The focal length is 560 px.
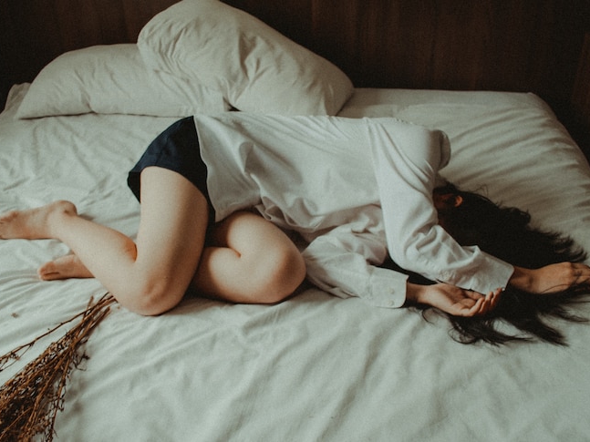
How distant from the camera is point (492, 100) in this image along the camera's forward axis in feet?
6.72

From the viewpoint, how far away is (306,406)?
0.91m

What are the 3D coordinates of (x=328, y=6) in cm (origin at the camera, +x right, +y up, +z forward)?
(13, 82, 214)

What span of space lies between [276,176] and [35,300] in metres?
0.59

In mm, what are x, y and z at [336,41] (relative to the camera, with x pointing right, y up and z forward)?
(161, 707, 2208)

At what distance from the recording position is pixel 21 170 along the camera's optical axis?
65.5 inches

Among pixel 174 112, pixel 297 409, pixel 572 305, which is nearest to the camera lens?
pixel 297 409

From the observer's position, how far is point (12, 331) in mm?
1052

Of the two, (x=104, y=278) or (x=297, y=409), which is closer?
(x=297, y=409)

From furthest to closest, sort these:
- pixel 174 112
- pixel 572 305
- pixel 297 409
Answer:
1. pixel 174 112
2. pixel 572 305
3. pixel 297 409

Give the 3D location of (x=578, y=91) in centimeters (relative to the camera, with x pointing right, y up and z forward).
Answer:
(105, 48, 211)

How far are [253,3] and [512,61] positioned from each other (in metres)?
1.01

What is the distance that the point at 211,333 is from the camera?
1.05 m

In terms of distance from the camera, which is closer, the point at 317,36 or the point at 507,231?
the point at 507,231

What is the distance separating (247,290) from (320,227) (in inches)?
9.8

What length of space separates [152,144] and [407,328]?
28.8 inches

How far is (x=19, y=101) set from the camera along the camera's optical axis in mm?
2171

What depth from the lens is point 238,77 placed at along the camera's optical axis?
1866mm

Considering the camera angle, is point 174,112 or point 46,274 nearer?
point 46,274

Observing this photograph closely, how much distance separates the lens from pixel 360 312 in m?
1.11

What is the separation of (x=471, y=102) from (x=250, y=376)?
1.47 m

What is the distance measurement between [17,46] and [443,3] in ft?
5.64

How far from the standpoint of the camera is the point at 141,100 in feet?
6.43
